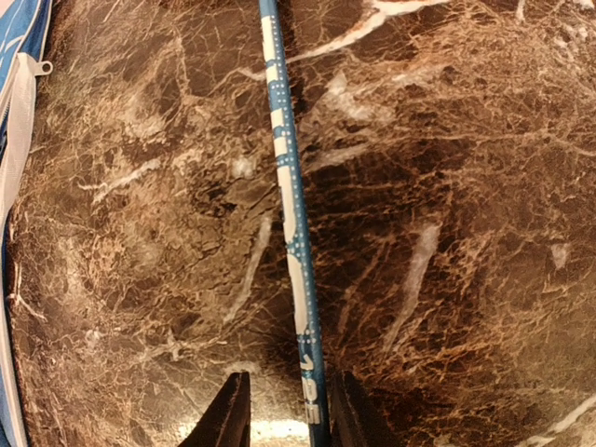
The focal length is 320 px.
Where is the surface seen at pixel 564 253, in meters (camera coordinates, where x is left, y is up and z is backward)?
(-0.087, -0.009, -0.074)

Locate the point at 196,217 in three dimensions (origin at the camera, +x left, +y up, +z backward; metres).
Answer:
(0.035, 0.003, -0.116)

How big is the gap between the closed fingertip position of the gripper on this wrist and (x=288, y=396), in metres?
0.01

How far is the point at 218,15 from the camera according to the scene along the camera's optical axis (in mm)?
119

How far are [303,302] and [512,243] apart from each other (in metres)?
0.07

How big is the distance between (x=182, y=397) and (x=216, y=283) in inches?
2.16

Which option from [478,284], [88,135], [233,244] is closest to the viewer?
[478,284]

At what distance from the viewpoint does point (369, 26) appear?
9.7 cm

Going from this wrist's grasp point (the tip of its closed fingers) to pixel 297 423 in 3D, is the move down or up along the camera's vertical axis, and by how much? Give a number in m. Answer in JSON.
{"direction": "down", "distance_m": 0.020}

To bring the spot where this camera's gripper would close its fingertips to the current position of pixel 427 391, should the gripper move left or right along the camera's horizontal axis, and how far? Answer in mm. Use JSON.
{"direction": "right", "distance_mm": 44}

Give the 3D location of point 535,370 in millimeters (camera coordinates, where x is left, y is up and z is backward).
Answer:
(-80, -47, -75)

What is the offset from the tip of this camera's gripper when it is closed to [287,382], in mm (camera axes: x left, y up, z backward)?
(1, -3, -8)

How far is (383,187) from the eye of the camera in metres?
0.10

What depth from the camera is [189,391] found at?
0.12m

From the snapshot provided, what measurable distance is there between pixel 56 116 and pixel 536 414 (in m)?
0.28

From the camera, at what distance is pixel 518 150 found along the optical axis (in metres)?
0.08

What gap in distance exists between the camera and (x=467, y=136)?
86mm

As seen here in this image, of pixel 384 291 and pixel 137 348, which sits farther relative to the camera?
pixel 137 348

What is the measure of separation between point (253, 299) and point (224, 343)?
2.1cm

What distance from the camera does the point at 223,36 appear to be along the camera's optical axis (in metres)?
0.12

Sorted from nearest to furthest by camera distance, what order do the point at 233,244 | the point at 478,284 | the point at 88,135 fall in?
1. the point at 478,284
2. the point at 233,244
3. the point at 88,135

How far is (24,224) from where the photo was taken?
164 millimetres

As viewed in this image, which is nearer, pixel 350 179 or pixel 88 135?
pixel 350 179

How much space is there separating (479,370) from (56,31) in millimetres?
326

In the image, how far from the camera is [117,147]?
0.13m

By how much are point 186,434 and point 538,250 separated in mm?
153
